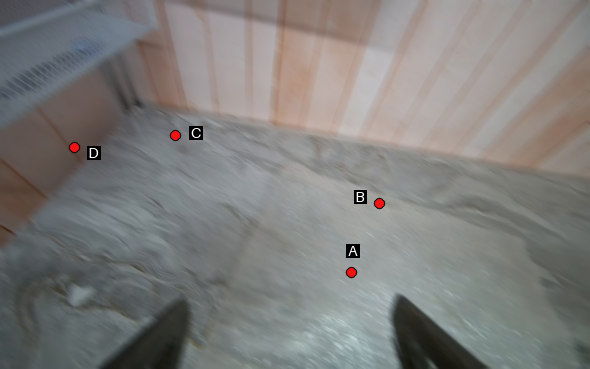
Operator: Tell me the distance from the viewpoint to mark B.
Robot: Roughly 0.325 m
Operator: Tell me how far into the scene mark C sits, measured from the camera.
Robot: Roughly 0.355 m
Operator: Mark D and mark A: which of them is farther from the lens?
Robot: Mark D
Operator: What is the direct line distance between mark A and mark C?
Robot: Roughly 0.342 m
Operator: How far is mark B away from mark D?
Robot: Roughly 0.487 m
